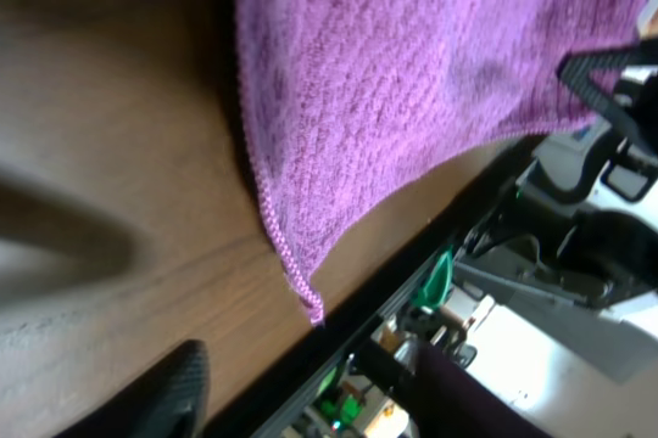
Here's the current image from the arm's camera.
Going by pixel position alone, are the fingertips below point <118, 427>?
No.
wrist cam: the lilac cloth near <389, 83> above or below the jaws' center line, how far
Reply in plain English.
Approximately 0.055 metres up.
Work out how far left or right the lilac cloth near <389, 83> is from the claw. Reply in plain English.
Maybe 0.030 metres right.
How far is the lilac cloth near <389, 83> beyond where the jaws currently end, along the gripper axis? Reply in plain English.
That'd be 0.070 metres.
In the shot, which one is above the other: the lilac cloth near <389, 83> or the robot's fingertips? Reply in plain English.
The lilac cloth near <389, 83> appears above the robot's fingertips in the shot.
